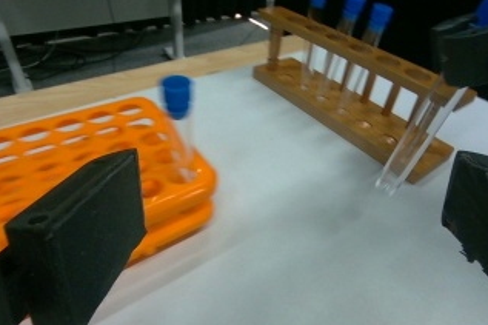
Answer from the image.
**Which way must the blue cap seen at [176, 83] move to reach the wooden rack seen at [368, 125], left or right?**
right

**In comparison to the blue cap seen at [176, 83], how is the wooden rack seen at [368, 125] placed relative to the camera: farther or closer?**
farther

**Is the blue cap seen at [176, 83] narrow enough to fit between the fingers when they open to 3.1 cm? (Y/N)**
Y

